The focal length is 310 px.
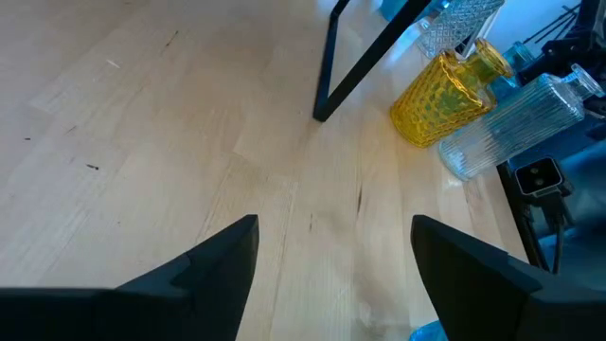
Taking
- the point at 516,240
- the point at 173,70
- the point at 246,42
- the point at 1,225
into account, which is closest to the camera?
the point at 1,225

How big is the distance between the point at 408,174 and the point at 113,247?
0.765ft

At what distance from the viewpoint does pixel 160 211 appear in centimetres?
14.5

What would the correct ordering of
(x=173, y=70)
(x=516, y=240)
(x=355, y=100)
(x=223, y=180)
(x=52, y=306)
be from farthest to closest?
(x=516, y=240), (x=355, y=100), (x=173, y=70), (x=223, y=180), (x=52, y=306)

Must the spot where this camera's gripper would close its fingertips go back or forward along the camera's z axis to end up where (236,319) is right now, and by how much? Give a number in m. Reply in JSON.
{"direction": "back", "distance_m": 0.026}

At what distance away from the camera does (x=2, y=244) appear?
110 millimetres

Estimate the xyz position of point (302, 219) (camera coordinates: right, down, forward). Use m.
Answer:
(-0.002, 0.028, 0.189)

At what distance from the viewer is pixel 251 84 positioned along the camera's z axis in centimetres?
22.5

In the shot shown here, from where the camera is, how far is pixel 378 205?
23.4cm

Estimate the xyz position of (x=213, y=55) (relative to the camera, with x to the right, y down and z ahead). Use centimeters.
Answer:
(-6.6, -8.5, 21.9)

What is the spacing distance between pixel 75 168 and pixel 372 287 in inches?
6.74

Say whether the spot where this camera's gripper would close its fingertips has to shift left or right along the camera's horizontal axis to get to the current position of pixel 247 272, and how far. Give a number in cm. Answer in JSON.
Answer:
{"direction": "left", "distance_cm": 2.8}

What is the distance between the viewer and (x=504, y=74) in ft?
0.836

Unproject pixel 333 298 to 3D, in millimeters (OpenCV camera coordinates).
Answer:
(16, 70, 172)

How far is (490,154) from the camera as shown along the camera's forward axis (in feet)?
0.994

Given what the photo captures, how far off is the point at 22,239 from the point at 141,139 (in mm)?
65

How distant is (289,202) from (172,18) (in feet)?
0.510

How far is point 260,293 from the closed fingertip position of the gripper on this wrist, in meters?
0.066

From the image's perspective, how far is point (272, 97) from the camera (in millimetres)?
231

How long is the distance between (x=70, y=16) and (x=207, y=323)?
0.197 meters

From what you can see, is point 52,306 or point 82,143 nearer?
point 52,306

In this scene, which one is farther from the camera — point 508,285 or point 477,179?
point 477,179

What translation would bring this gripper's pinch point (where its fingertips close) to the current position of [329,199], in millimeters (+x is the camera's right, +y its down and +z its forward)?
(6, -2, 100)

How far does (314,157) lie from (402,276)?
103 millimetres

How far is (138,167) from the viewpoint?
150mm

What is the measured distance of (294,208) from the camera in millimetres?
189
